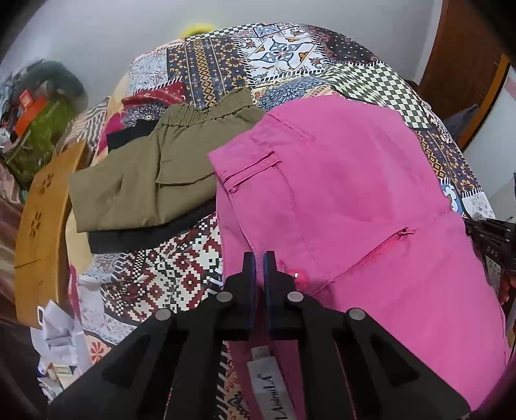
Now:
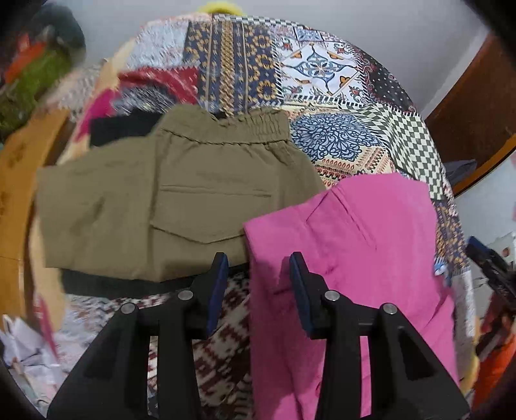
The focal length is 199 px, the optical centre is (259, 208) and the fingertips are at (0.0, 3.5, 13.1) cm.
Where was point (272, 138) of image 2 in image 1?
[238, 107]
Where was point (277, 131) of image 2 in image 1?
[241, 102]
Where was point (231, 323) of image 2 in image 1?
[212, 237]
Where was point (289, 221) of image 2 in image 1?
[239, 142]
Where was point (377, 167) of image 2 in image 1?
[316, 95]
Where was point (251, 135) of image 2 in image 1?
[222, 111]
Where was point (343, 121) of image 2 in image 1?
[296, 81]
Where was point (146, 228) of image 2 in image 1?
[152, 187]
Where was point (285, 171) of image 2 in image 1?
[249, 125]
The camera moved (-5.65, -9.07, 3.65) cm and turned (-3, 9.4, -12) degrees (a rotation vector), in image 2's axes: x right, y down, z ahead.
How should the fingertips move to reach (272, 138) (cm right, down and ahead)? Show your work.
In image 1: (238, 107)
Lens distortion: too large to triangulate
Estimated depth ≈ 22.0 cm
Right of the camera ≈ 1.6 cm
Down from the camera ≈ -8.1 cm
Offset = (right, down, depth) − fingertips = (1.6, -8.1, 22.0) − (0.0, 3.5, 13.1) = (1.6, -11.6, 8.9) cm
Between the fingers? no
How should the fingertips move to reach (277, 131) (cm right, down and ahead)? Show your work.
In image 1: (241, 102)
Lens distortion: too large to triangulate
Estimated depth ≈ 22.1 cm
Right of the camera ≈ 2.2 cm
Down from the camera ≈ -8.9 cm
Offset = (right, down, depth) − fingertips = (2.2, -8.9, 22.1) − (0.0, 3.5, 13.1) = (2.2, -12.4, 9.0) cm
Between the fingers? no
